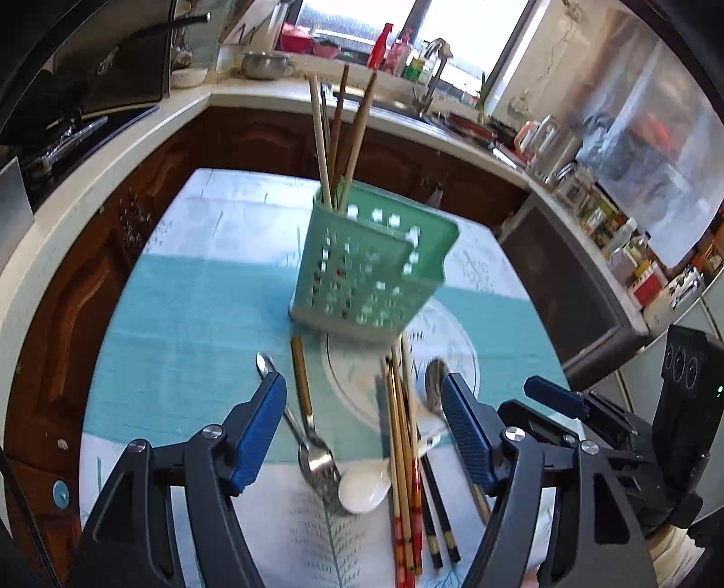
For the surface at (290, 254) versus the surface at (140, 278), closer to the camera is the surface at (140, 278).
From the look of it, the surface at (158, 405) is 18.9 centimetres from the camera.
The fork at (316, 461) appears at a camera distance of 20.4 centimetres.
Along the camera's viewing axis, the surface at (367, 391) is 26.9 centimetres out.
